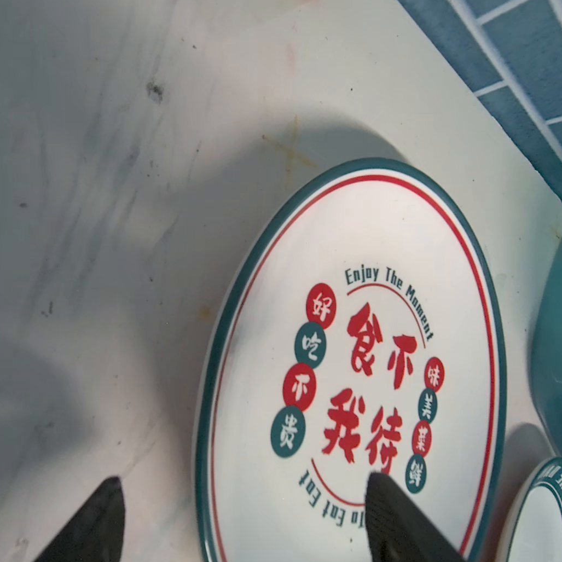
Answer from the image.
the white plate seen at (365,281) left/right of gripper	Right
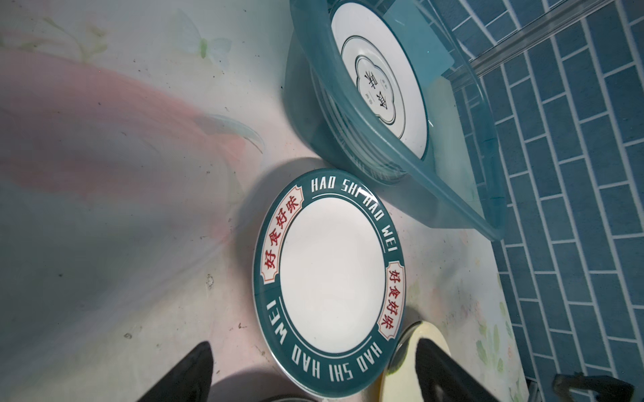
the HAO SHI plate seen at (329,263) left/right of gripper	Right
